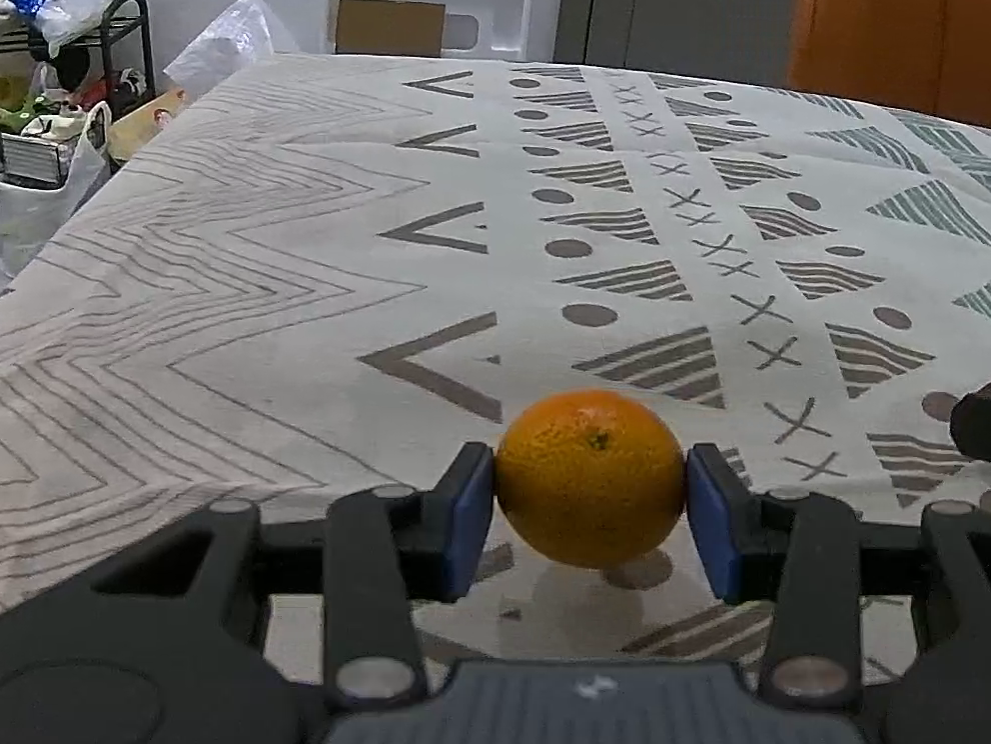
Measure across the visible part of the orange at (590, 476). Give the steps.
True size ≈ 3.8 cm
Edge pixels: (590, 389), (590, 569)
Size in pixels = 569 − 389 = 180 px
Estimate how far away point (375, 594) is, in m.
0.074
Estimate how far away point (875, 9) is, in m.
0.692
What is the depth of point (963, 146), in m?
0.477
